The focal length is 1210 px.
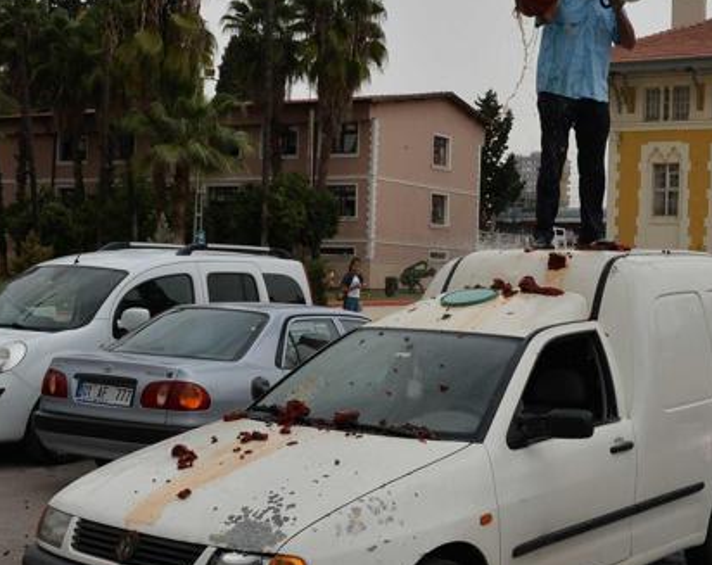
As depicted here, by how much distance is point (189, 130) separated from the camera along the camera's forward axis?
127 feet

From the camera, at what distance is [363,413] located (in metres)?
5.38

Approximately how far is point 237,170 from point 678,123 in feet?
65.5

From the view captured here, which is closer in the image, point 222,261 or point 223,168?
point 222,261

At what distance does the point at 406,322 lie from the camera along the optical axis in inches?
238

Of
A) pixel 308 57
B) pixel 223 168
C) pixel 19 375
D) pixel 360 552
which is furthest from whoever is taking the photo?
pixel 308 57

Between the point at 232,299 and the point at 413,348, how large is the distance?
5978 millimetres

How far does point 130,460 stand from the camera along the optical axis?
5237mm

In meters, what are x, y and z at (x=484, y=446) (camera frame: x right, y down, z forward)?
(0.52, 0.67, 4.91)

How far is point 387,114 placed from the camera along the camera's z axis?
52030 millimetres

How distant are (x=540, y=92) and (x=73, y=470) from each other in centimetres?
491

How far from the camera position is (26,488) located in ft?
30.5

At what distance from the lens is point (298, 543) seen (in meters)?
4.18

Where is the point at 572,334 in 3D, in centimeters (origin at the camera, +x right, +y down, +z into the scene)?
(103, 25, 571)

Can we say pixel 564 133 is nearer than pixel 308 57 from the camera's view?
Yes

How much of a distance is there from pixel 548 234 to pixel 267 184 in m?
38.2

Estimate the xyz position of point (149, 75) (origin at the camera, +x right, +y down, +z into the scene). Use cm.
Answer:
(-668, -672, 3977)

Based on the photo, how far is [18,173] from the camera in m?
54.3

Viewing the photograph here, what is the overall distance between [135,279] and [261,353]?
87.4 inches

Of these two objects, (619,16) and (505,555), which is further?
(619,16)

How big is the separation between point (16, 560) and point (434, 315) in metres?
2.94

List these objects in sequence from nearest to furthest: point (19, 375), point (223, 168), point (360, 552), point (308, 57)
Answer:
1. point (360, 552)
2. point (19, 375)
3. point (223, 168)
4. point (308, 57)

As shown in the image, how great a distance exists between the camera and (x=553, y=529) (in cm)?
513
